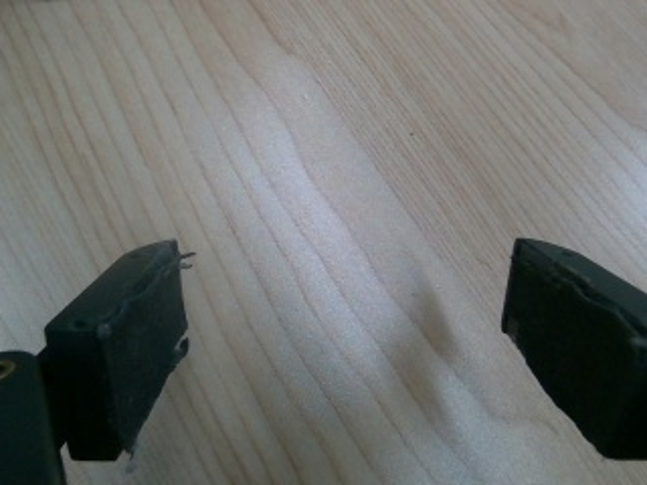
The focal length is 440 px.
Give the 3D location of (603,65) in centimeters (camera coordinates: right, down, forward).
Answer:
(10.2, -6.4, 16.2)

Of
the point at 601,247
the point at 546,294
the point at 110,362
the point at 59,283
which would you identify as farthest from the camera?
the point at 601,247

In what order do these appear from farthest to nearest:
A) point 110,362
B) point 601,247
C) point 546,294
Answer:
1. point 601,247
2. point 546,294
3. point 110,362

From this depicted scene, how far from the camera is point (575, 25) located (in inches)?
6.51

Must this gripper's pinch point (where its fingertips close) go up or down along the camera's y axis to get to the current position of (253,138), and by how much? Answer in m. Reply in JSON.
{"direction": "up", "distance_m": 0.039}

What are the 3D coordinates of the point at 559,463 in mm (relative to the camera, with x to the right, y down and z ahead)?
(64, 61, 122)

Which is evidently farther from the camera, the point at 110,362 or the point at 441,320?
the point at 441,320

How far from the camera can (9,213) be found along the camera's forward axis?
12.2 centimetres

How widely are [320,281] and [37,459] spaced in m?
0.087

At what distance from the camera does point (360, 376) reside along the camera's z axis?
122 millimetres

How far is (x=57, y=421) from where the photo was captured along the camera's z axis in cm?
6.0

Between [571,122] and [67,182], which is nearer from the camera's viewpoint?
[67,182]

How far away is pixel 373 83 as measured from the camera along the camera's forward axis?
0.148 m

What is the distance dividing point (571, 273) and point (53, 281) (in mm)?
125

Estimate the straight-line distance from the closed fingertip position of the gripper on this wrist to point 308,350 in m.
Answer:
0.027

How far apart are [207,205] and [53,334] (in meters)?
0.074

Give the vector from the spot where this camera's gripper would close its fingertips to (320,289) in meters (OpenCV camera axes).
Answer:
(-0.006, 0.007, 0.014)

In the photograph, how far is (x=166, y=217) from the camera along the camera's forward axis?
12.7 centimetres

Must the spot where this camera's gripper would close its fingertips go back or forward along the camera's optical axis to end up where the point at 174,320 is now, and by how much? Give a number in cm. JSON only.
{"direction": "back", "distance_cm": 2.4}

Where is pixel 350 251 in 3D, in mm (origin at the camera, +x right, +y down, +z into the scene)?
(8, 3, 131)

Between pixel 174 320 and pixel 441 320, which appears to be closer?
pixel 174 320

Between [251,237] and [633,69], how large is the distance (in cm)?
15.2

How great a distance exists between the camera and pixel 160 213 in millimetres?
127

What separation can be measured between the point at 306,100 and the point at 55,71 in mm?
80

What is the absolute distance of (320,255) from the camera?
0.130m

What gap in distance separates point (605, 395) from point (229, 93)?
125 mm

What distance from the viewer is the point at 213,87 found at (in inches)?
5.52
